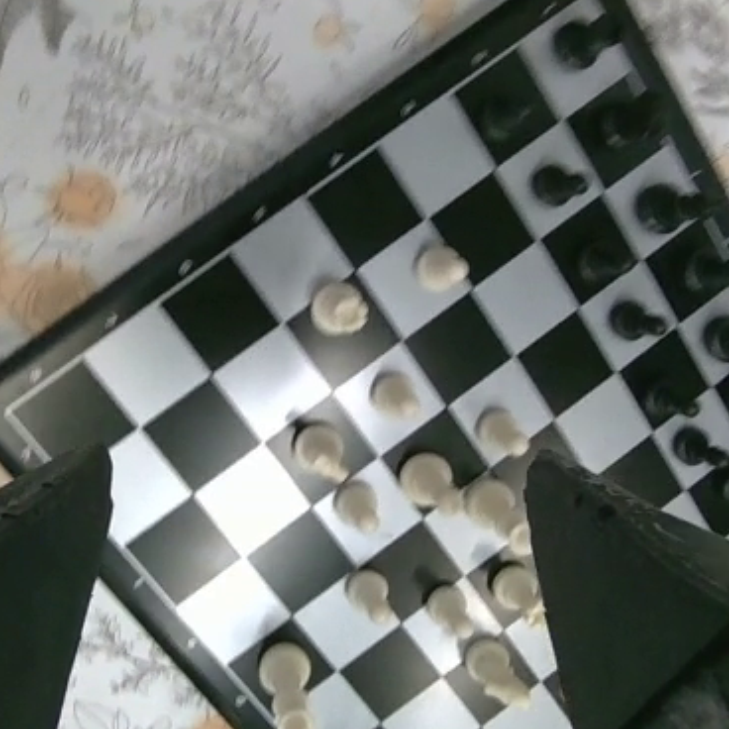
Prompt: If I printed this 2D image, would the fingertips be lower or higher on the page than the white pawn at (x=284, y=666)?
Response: Higher

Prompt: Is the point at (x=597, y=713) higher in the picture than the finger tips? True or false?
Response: False

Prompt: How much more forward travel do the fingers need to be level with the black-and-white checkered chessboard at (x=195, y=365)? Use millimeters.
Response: Around 94 millimeters

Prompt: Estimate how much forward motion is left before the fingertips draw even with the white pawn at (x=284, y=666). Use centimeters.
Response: Around 1.8 centimeters

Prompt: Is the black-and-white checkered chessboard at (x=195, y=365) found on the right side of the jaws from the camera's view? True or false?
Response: False

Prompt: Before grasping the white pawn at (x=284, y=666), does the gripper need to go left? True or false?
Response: True

